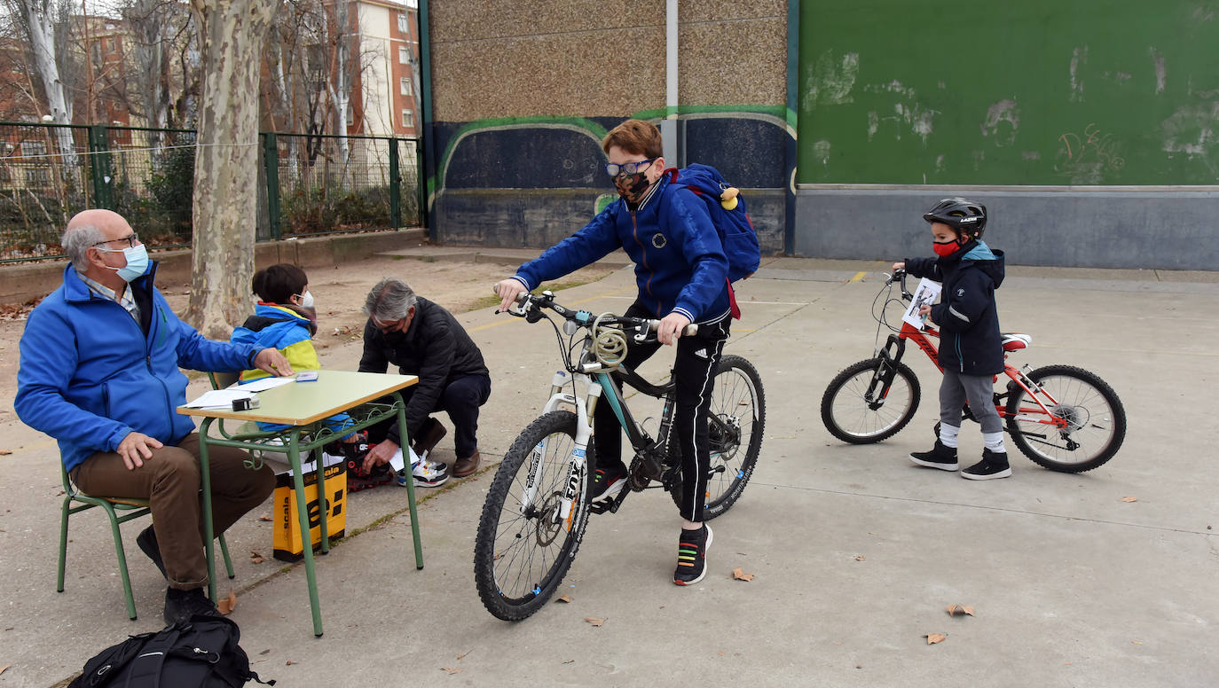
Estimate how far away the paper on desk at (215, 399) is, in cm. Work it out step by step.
Edges: (183, 407), (255, 393)
Physical size ≈ 26.6 cm
Size in pixels = √((255 - 183)² + (407 - 393)²) = 73 px
Focal length ≈ 960 px
Distance from the camera = focal length · physical size / size in pixels = 960 · 26.6 / 73 = 349.8 cm
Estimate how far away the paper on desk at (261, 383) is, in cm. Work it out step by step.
Edges: (227, 388), (295, 380)
Physical size ≈ 26.9 cm
Size in pixels = √((295 - 227)² + (388 - 380)²) = 68 px
Distance from the camera = focal length · physical size / size in pixels = 960 · 26.9 / 68 = 379.8 cm
